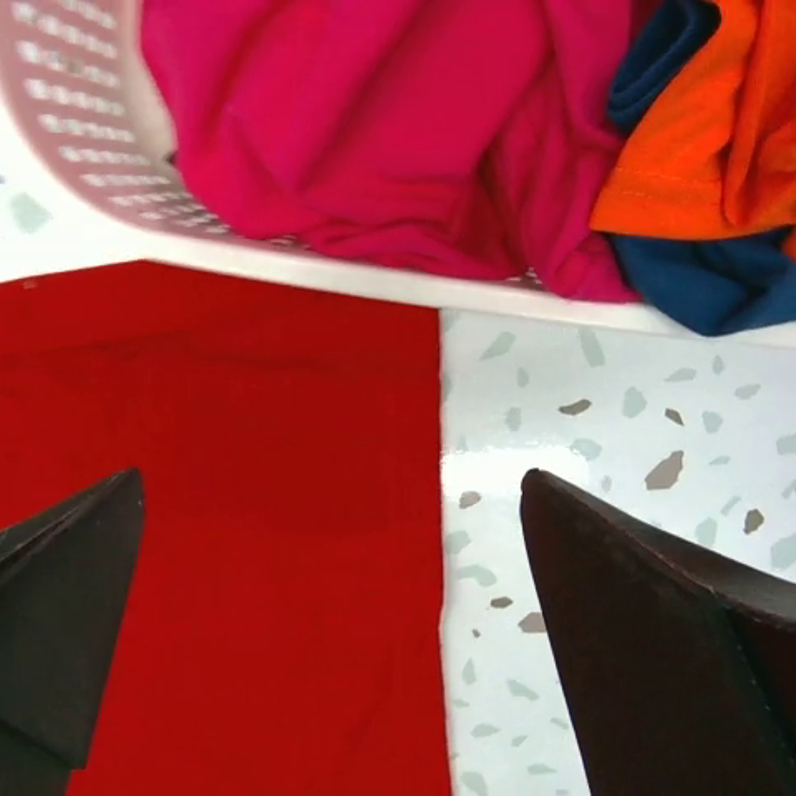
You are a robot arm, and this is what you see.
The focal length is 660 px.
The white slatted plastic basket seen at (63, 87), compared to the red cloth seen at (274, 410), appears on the left side in the image.
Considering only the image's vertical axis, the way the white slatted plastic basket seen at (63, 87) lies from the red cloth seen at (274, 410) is up.
